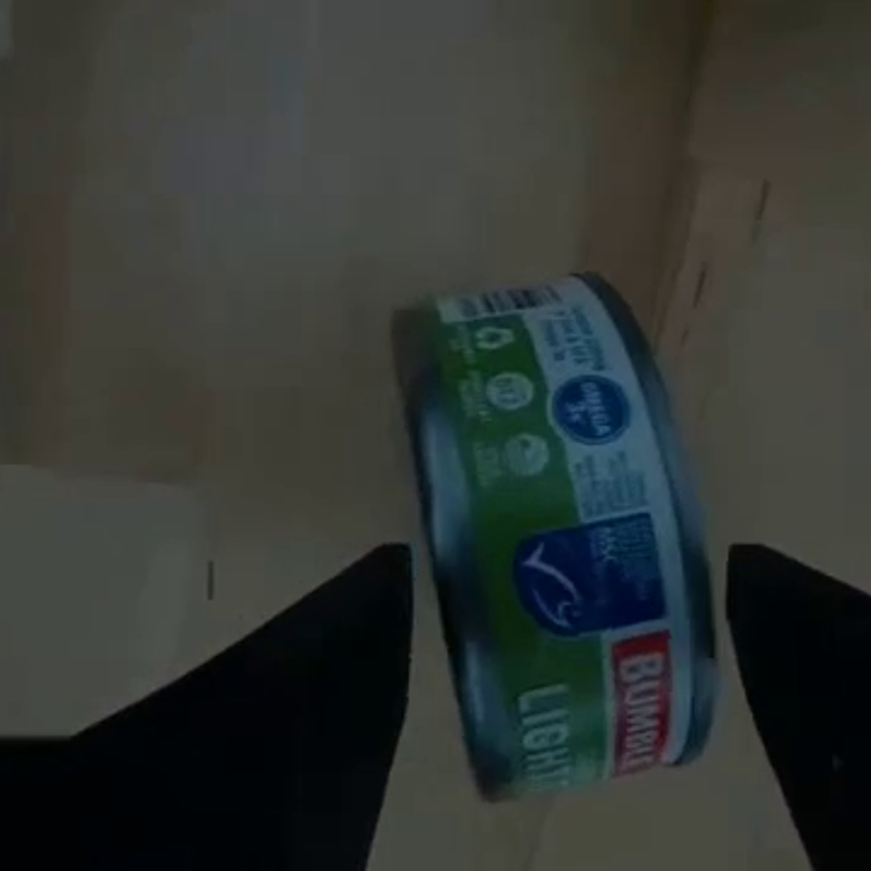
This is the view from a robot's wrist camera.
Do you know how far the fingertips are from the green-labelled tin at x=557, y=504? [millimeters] ~17 millimeters
